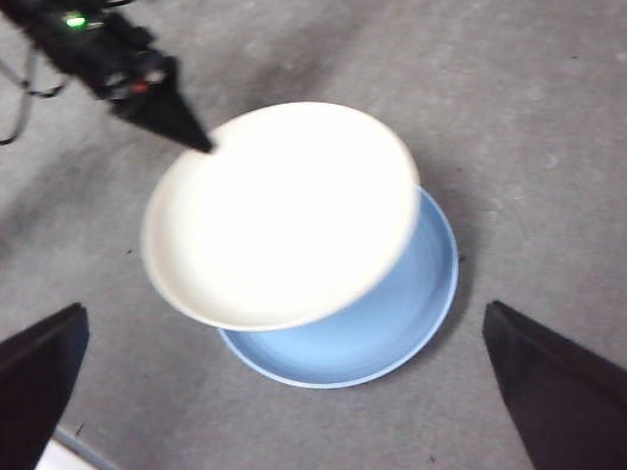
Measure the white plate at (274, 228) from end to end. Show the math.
True size ≈ 19.8 cm
Edges: (144, 262), (416, 171)
Size in the image = √((416 − 144)² + (262 − 171)²) = 287 px
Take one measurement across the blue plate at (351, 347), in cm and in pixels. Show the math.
True size ≈ 16.7 cm
Edges: (268, 376), (455, 246)
Size in the image = √((455 − 268)² + (376 − 246)²) = 228 px
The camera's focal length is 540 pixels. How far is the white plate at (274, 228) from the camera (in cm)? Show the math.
Depth = focal length × true size / size in the image = 540 × 19.8 / 287 = 37.3 cm
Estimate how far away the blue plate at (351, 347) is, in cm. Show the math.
Depth = focal length × true size / size in the image = 540 × 16.7 / 228 = 39.6 cm
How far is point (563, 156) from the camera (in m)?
0.453
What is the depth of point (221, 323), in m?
0.336
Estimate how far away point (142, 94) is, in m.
0.366
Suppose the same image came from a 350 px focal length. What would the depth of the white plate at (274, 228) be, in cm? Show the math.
Depth = focal length × true size / size in the image = 350 × 19.8 / 287 = 24.1 cm
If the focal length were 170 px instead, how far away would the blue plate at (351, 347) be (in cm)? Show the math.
Depth = focal length × true size / size in the image = 170 × 16.7 / 228 = 12.5 cm
